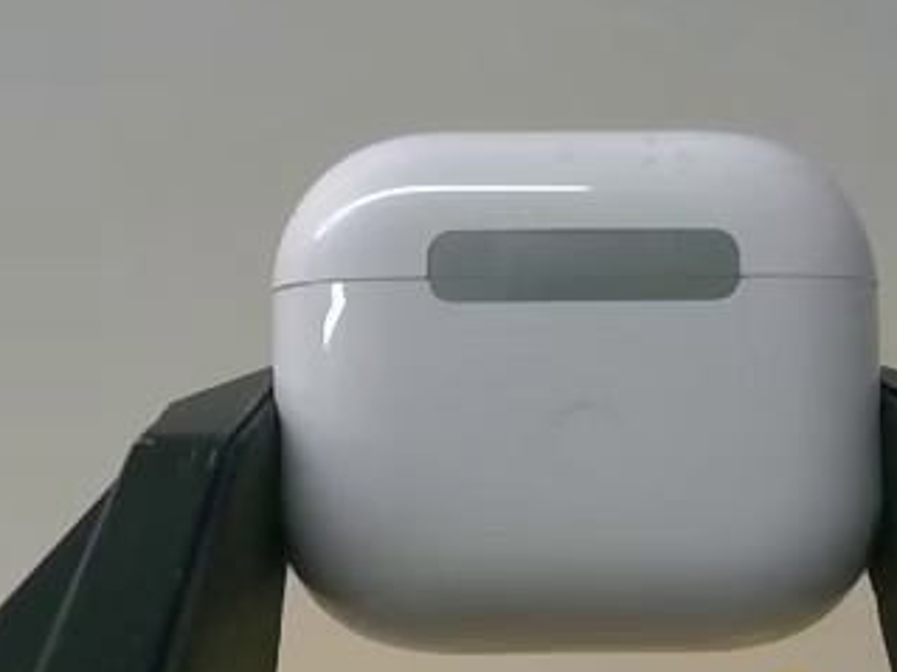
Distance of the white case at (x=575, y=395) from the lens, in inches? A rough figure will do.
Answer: 3
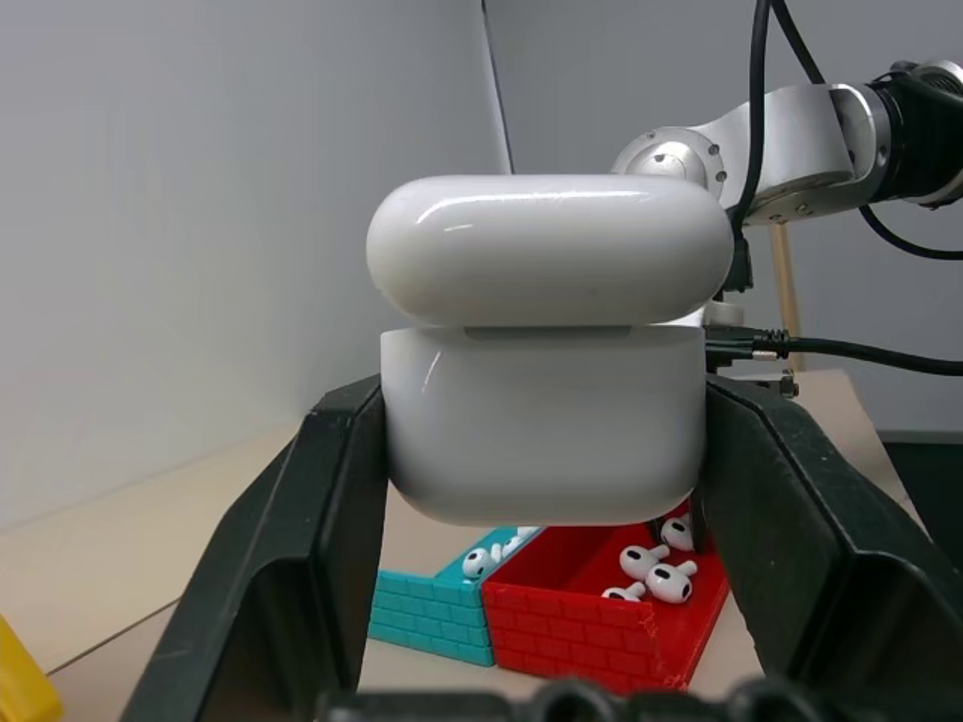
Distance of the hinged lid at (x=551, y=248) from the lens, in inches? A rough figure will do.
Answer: 3
